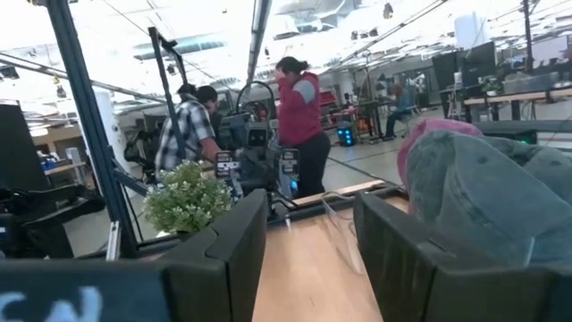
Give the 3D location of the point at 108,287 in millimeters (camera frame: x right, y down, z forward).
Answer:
(-21, 15, 34)

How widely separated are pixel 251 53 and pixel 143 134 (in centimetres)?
331.1

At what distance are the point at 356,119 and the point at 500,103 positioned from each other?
8.432ft

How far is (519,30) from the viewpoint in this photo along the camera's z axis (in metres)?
3.745

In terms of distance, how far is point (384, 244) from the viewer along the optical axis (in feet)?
0.265

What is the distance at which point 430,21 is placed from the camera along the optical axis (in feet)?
16.501

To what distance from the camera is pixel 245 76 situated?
5.275 metres

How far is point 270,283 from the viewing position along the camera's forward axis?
515 millimetres

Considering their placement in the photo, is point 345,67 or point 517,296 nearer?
point 517,296

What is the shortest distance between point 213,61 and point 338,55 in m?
2.355

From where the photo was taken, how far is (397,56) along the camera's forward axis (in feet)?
17.719

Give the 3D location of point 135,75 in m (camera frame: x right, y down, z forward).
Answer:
(-2.357, -1.332, 4.523)

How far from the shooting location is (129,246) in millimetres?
744

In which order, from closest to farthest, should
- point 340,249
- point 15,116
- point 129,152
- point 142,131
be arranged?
point 340,249 → point 129,152 → point 142,131 → point 15,116

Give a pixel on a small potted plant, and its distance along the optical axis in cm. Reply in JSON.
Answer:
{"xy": [186, 199], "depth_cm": 59.2}

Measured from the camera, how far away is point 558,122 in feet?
9.260

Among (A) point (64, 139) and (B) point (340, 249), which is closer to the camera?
(B) point (340, 249)

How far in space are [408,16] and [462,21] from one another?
104.7cm
